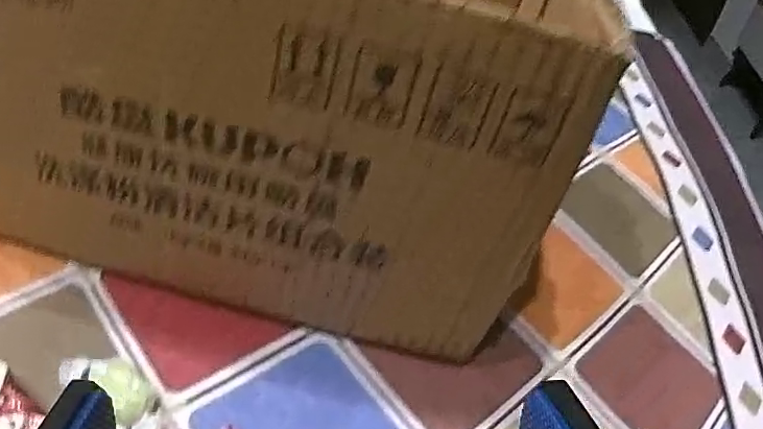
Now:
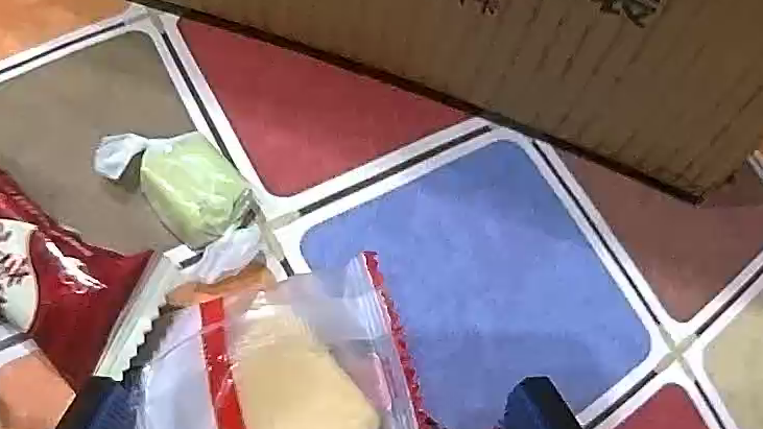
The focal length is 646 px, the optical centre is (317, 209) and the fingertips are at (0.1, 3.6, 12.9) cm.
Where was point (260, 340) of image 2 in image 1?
out of view
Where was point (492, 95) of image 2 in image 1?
[304, 315]
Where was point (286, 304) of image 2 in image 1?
out of view
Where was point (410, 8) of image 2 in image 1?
[242, 271]
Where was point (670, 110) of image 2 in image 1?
[413, 316]
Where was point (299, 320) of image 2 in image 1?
out of view
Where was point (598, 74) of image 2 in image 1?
[364, 300]
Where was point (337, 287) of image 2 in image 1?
out of view
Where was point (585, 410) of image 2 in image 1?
out of view
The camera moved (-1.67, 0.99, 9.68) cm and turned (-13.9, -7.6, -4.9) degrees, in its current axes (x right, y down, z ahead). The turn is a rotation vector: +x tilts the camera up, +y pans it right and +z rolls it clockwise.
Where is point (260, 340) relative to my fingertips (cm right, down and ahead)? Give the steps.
In image 1: out of view, so can't triangulate
Depth by eye ≈ 12.1 cm
Right of the camera = (x - centre x) × depth / focal length = (260 - 317) × 12.1 / 646 = -1.1 cm
Down from the camera = (y - centre y) × depth / focal length = (340 - 209) × 12.1 / 646 = 2.5 cm
Offset = (right, down, depth) - fingertips = (-1.1, 2.5, 12.1) - (0.1, 3.6, 12.9) = (-1.2, -1.1, -0.8) cm
If I closed now, would that point be between the fingertips? maybe
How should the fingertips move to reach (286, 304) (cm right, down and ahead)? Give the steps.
In image 1: out of view, so can't triangulate
Depth by eye ≈ 12.7 cm
Right of the camera = (x - centre x) × depth / focal length = (286 - 317) × 12.7 / 646 = -0.6 cm
Down from the camera = (y - centre y) × depth / focal length = (304 - 209) × 12.7 / 646 = 1.9 cm
Offset = (right, down, depth) - fingertips = (-0.6, 1.9, 12.7) - (0.1, 3.6, 12.9) = (-0.7, -1.7, -0.2) cm
If I closed now, would that point be between the fingertips? maybe
